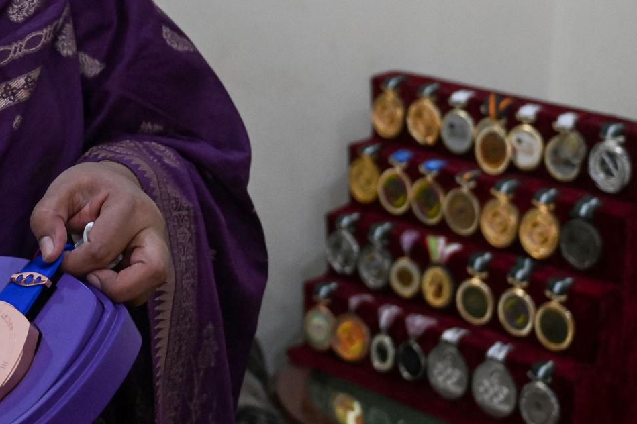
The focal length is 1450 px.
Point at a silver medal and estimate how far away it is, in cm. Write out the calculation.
Position in the image: (495, 384)
Edge pixels: (493, 344), (496, 416)
Size in the image = √((496 − 493)² + (416 − 344)²) = 72 px
Real size ≈ 7.9 cm
Depth = focal length × real size / size in the image = 1450 × 7.9 / 72 = 159.1 cm
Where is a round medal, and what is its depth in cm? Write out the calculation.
Position in the image: (388, 109)
Edge pixels: (386, 137), (392, 77)
Size in the image = √((392 − 386)² + (137 − 77)²) = 60 px
Real size ≈ 7.2 cm
Depth = focal length × real size / size in the image = 1450 × 7.2 / 60 = 174.0 cm
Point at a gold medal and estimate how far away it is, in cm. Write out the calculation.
Position in the image: (493, 137)
Edge pixels: (491, 174), (496, 95)
Size in the image = √((496 − 491)² + (174 − 95)²) = 79 px
Real size ≈ 8.9 cm
Depth = focal length × real size / size in the image = 1450 × 8.9 / 79 = 163.4 cm
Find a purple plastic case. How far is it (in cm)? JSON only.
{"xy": [49, 380], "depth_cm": 101.2}
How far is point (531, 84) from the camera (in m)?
1.940
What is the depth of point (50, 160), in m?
1.185
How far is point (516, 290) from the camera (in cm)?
157.4
